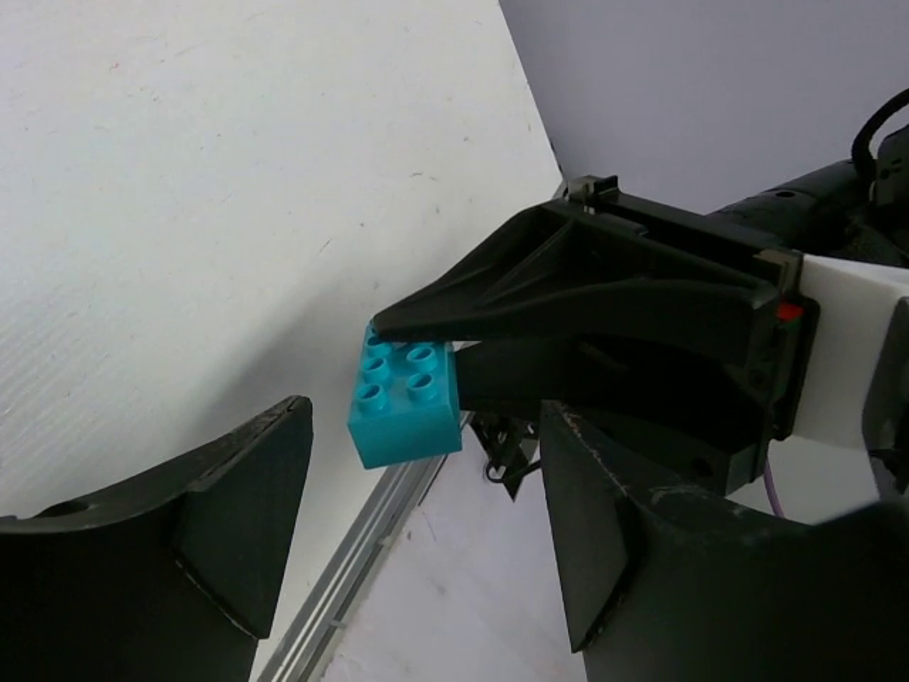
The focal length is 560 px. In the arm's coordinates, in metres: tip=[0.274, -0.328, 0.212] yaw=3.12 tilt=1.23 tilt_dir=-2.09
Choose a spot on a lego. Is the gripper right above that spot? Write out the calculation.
Lego: pixel (405, 412)
Going straight down, the gripper lands at: (108, 402)
Offset right in the picture ≈ 0.010 m
Offset up in the picture ≈ -0.002 m
Picture right, in the arm's axes = (cos(yaw), sin(yaw)) = (cos(3.12), sin(3.12)) = (-1.000, 0.022)
Picture up, in the arm's axes = (-sin(yaw), cos(yaw)) = (-0.022, -1.000)
Move = offset right × picture right + offset up × picture up = 0.010 × (-1.000, 0.022) + (-0.002) × (-0.022, -1.000) = (-0.010, 0.002) m
Goal = tip + move = (0.274, -0.328) + (-0.010, 0.002) = (0.264, -0.326) m
Distance to move = √((-0.010)² + 0.002²) = 0.010 m
Lined up (within 0.02 m)? 0.010 < 0.02, so yes
